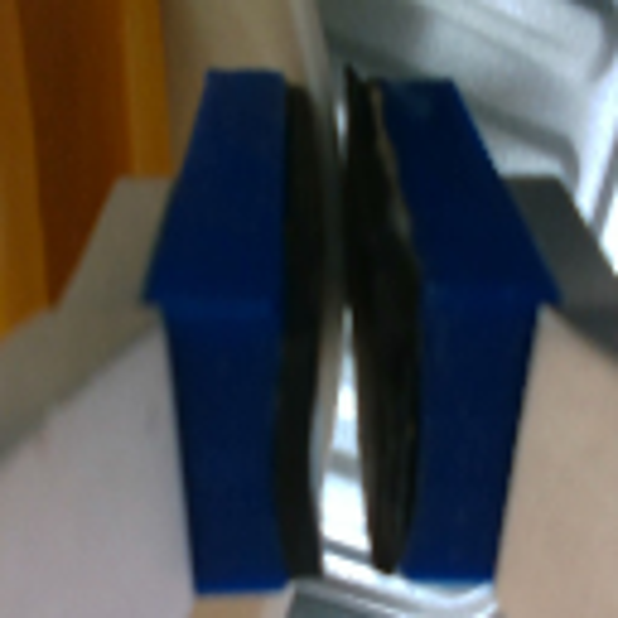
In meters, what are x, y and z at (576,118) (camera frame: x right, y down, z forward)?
(0.088, -0.047, 0.199)

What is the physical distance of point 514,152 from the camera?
7.88 inches

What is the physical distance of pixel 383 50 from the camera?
0.193 meters

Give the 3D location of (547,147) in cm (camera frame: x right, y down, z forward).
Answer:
(7.9, -4.0, 20.0)

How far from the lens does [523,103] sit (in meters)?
0.197

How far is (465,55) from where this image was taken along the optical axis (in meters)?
0.192

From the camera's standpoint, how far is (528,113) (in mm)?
198

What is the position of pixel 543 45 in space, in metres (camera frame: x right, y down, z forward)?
(0.075, -0.063, 0.194)

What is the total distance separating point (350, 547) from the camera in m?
0.240

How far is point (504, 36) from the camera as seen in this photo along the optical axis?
0.634ft

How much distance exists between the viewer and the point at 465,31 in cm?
19.3

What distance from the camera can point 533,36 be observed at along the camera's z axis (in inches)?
7.62
